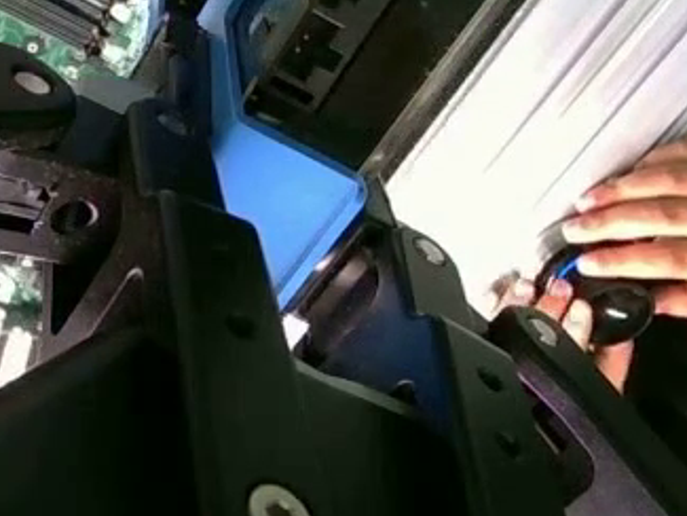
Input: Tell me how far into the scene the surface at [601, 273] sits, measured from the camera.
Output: Its depth is about 49.6 centimetres.
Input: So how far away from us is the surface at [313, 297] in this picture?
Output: Depth: 13.7 centimetres.
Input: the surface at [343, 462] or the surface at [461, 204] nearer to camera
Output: It looks like the surface at [343, 462] is nearer.
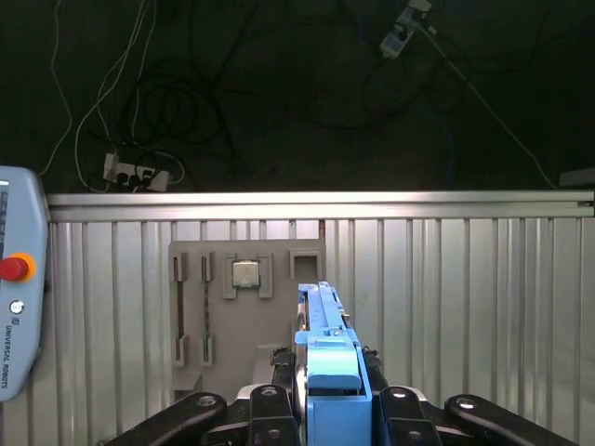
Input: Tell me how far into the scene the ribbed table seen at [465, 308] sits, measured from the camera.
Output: Its depth is about 50.5 centimetres.
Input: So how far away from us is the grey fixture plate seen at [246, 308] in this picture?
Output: Depth: 48.5 centimetres.
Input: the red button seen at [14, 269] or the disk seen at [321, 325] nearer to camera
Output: It looks like the disk is nearer.
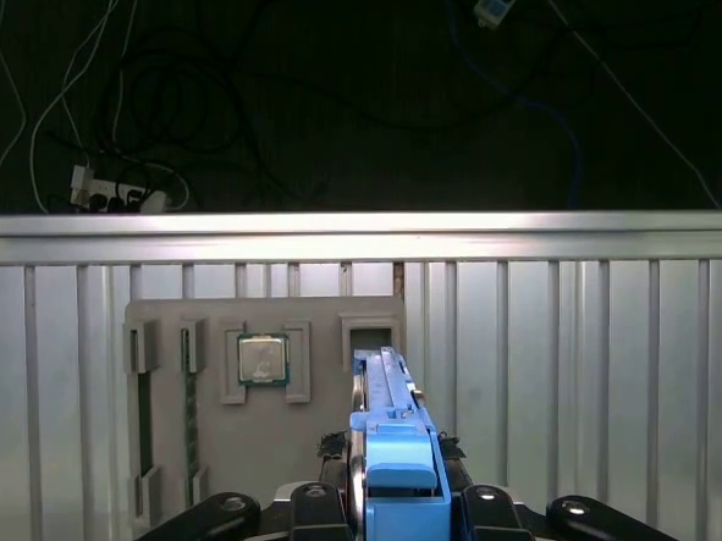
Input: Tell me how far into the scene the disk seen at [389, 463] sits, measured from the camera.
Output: Its depth is about 11.6 centimetres.
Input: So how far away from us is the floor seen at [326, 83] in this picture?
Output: Depth: 118.4 centimetres.
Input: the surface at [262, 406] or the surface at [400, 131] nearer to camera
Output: It looks like the surface at [262, 406] is nearer.
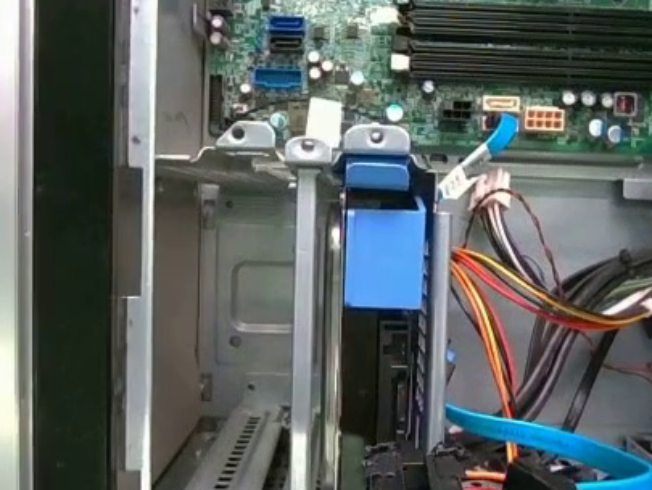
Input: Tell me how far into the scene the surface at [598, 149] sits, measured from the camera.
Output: Its depth is about 30.2 centimetres.
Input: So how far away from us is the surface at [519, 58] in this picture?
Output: Depth: 29.5 centimetres.
